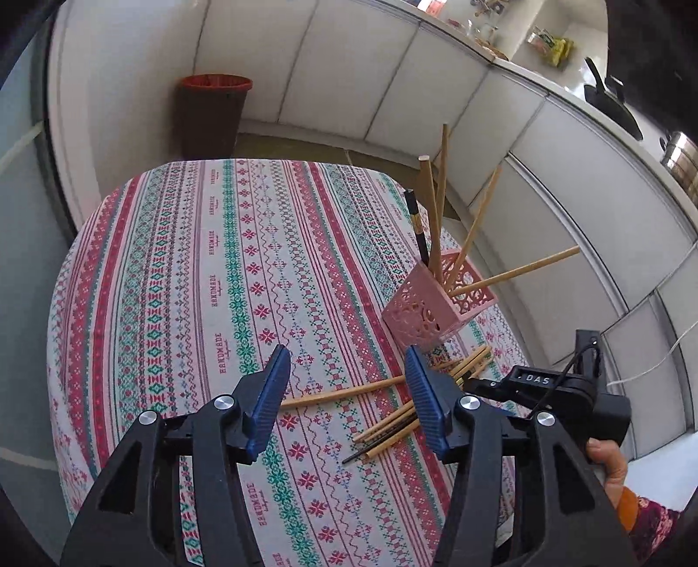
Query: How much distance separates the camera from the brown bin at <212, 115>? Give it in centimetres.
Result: The brown bin at <212, 115> sits about 63.2 cm away.
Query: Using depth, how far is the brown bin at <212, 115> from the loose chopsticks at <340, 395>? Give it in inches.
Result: My estimate is 33.6 in.
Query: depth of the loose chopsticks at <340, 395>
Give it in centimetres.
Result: Looks like 24.2 cm.
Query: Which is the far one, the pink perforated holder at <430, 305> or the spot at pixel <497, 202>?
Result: The spot at pixel <497, 202> is more distant.
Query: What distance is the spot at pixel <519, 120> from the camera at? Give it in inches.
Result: Looks like 29.0 in.
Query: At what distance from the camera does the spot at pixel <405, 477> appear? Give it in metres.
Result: About 0.211 m from the camera.
